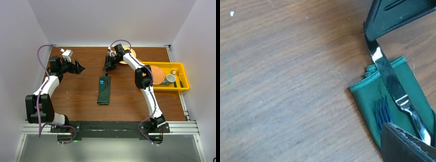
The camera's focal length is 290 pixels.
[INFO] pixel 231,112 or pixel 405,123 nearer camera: Pixel 231,112
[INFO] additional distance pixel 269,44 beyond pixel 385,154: 0.18 m
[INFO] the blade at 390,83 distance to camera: 0.36 m
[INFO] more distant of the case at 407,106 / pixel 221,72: The case at 407,106
